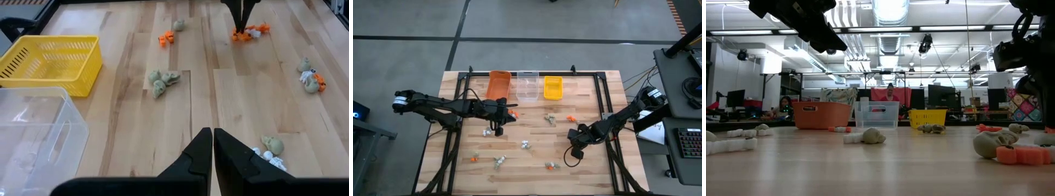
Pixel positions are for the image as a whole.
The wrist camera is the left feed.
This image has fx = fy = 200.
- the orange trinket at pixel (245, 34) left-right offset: 98 mm to the right
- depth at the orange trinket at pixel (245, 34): 428 mm
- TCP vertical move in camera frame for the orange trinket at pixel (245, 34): Up
